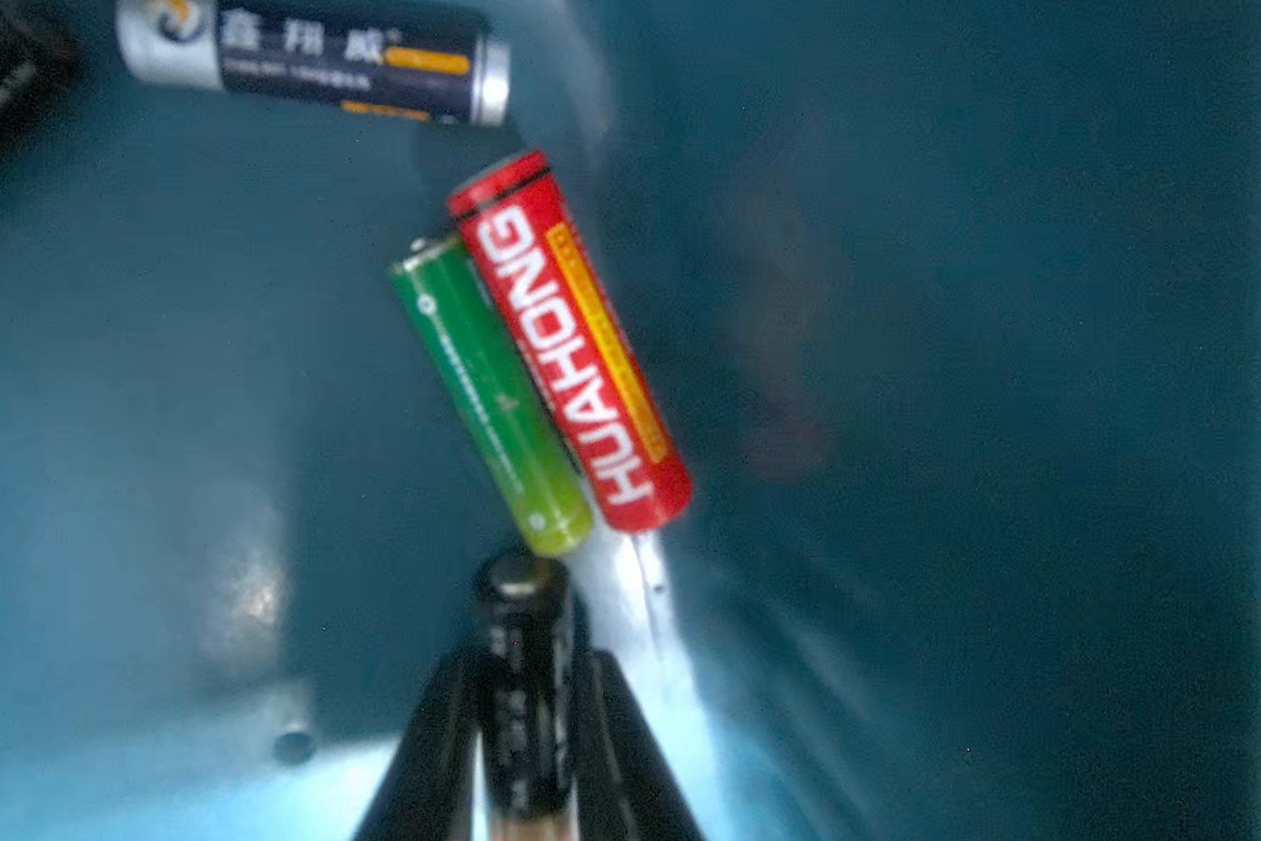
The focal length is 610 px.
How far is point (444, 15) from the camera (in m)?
0.074
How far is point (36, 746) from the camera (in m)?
0.085
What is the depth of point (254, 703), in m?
0.088
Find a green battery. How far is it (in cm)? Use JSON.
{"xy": [464, 335], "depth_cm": 7.6}
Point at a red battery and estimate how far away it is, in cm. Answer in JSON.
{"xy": [519, 228], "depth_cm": 7.0}
